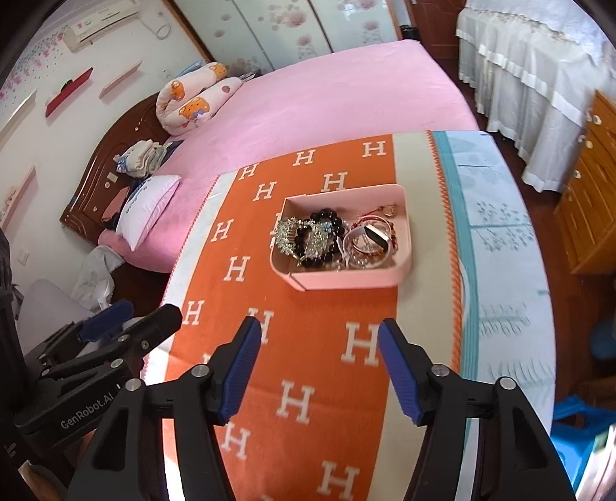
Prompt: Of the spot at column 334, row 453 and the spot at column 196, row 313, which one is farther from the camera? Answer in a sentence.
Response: Of the spot at column 196, row 313 and the spot at column 334, row 453, the one sitting further away is the spot at column 196, row 313.

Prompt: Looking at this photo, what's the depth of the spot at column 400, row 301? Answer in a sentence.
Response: The spot at column 400, row 301 appears at a camera distance of 0.269 m.

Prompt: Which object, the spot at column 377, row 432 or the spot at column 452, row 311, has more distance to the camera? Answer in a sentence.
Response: Of the spot at column 377, row 432 and the spot at column 452, row 311, the one with the larger depth is the spot at column 452, row 311.

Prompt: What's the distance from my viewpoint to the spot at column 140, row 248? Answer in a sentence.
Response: Looking through the camera, the spot at column 140, row 248 is about 0.953 m away.

